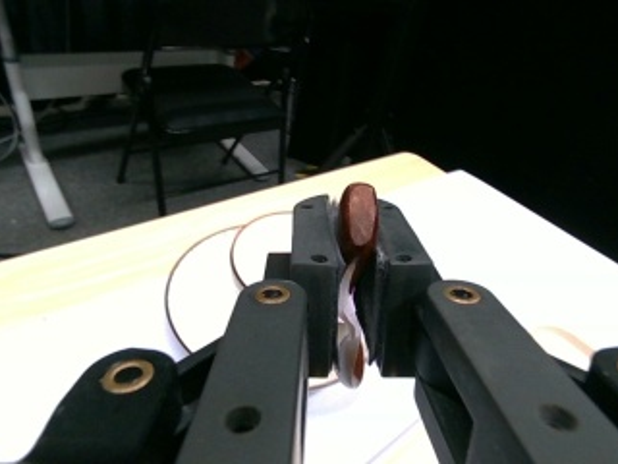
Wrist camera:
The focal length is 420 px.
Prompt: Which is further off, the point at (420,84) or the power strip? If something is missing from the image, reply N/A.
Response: N/A

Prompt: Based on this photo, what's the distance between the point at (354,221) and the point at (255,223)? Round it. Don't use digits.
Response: twenty-six centimetres

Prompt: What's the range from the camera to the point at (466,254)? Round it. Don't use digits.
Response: fifty centimetres

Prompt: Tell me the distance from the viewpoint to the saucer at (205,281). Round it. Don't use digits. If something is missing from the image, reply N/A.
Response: thirty-six centimetres

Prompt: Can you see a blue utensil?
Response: nope

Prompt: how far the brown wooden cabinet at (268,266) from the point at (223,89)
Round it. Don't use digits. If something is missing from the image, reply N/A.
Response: N/A

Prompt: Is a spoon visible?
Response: yep

